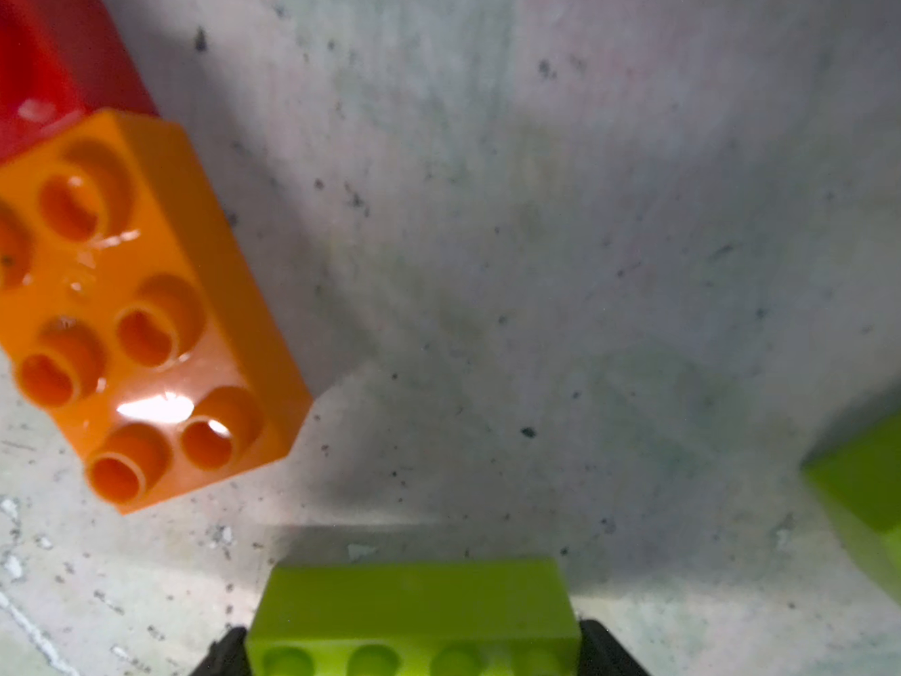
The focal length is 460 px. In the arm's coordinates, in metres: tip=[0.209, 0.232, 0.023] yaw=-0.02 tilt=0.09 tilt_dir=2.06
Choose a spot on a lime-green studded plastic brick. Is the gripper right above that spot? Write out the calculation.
Lime-green studded plastic brick: at (416, 638)
Where the gripper would land: (405, 641)
Gap right in the image ~ 0.003 m
Gap up in the image ~ 0.008 m
Image right, in the arm's axes = (cos(yaw), sin(yaw)) = (cos(-0.02), sin(-0.02)) = (1.000, -0.020)
Image up, in the arm's axes = (-sin(yaw), cos(yaw)) = (0.020, 1.000)
Move = gap right * image right + gap up * image up = 0.003 * (1.000, -0.020) + 0.008 * (0.020, 1.000) = (0.003, 0.008) m
New position = tip + move = (0.209, 0.232) + (0.003, 0.008) = (0.212, 0.240) m
Distance to move = sqrt(0.003**2 + 0.008**2) = 0.009 m
Lined up (within 0.02 m)? 0.009 < 0.02, so yes
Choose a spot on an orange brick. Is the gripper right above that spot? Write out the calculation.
Orange brick: at (112, 314)
Where the gripper would land: (405, 641)
Gap right in the image ~ -0.041 m
Gap up in the image ~ 0.066 m
Image right, in the arm's axes = (cos(yaw), sin(yaw)) = (cos(-0.02), sin(-0.02)) = (1.000, -0.020)
Image up, in the arm's axes = (-sin(yaw), cos(yaw)) = (0.020, 1.000)
Move = gap right * image right + gap up * image up = -0.041 * (1.000, -0.020) + 0.066 * (0.020, 1.000) = (-0.040, 0.067) m
New position = tip + move = (0.209, 0.232) + (-0.040, 0.067) = (0.169, 0.299) m
Distance to move = sqrt((-0.040)**2 + 0.067**2) = 0.078 m
Lined up (within 0.02 m)? 0.078 >= 0.02, so no
